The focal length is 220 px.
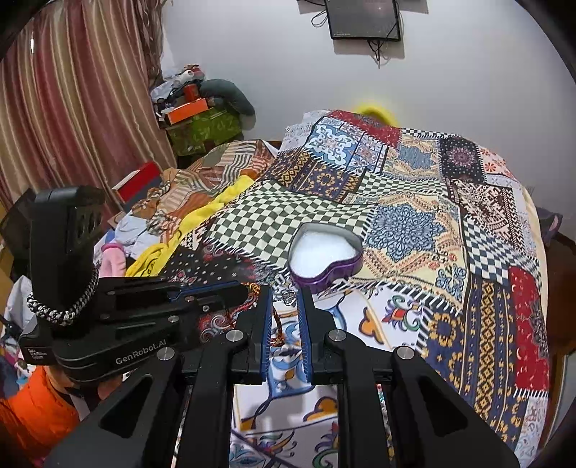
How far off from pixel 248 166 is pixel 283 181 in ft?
1.835

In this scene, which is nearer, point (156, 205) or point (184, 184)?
point (156, 205)

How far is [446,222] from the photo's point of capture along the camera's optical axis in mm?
284

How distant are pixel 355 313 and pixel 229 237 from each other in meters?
0.255

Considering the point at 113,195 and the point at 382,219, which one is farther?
the point at 113,195

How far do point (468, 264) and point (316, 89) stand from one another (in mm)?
1402

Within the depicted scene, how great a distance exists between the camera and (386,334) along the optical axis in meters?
0.185

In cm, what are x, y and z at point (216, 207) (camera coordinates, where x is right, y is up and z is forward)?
(-15.3, 7.2, 50.9)

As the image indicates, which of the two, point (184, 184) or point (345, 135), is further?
point (184, 184)

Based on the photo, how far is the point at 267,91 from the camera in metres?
1.366

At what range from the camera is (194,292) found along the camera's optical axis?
15.3cm

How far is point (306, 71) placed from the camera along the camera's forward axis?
44.71 inches

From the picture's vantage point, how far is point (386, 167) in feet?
1.687

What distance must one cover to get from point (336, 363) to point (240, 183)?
0.599 metres

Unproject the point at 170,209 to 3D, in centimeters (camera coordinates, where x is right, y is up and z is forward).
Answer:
(-42.9, 11.2, 78.8)

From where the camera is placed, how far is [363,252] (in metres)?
0.273

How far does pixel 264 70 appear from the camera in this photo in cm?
123.6

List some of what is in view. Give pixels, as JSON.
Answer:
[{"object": "small silver ring", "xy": [287, 295]}]
